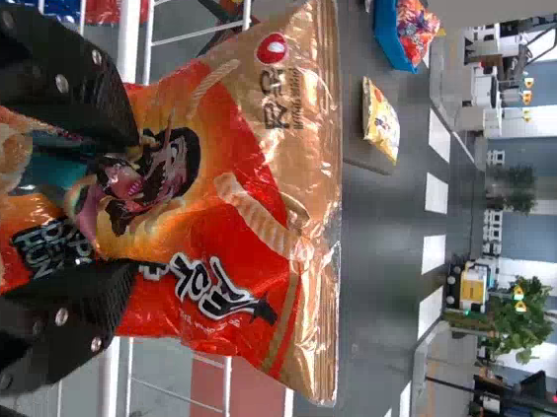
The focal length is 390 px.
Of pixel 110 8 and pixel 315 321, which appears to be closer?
pixel 315 321

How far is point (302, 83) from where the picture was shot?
0.144m

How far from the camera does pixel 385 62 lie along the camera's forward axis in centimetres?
126.0

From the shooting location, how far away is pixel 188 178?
14.9 cm

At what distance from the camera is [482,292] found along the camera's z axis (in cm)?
650.4

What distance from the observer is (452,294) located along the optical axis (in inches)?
259.50

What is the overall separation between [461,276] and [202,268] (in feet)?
23.613

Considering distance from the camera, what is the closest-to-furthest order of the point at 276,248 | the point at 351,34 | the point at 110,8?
the point at 276,248, the point at 110,8, the point at 351,34

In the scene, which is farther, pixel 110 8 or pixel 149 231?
pixel 110 8

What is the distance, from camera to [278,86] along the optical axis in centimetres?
14.1

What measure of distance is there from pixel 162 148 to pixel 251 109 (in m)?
0.044

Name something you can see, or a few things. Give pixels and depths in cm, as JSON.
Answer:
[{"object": "orange snack bag", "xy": [250, 219], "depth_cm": 14.1}]

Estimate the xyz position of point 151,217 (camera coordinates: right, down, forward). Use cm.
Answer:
(-4.9, 0.3, 14.9)

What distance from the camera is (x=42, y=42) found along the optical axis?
0.117 metres

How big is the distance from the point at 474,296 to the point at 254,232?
7.326 meters

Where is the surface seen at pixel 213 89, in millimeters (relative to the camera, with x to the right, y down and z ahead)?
(-25, -47, 150)

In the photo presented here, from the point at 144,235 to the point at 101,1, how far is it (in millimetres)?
199

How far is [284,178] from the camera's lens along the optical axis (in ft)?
0.463
